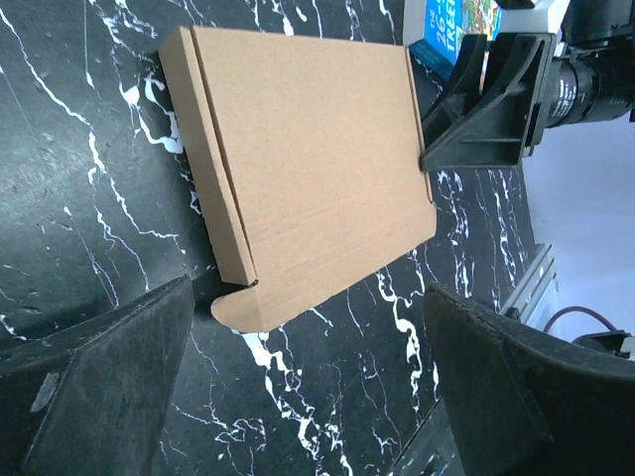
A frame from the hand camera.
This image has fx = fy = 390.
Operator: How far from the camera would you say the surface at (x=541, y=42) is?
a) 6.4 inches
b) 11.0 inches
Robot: b
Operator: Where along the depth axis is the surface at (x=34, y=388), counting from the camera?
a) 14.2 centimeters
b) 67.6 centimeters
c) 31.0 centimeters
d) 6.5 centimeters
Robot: d
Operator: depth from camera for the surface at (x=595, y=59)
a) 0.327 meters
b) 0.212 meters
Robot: a
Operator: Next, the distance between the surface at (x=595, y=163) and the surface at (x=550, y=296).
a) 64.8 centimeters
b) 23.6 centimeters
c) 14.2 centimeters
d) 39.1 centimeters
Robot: b
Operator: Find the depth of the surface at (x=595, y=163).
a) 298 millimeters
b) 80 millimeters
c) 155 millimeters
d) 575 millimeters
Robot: d
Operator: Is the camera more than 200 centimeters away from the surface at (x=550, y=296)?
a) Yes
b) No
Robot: b
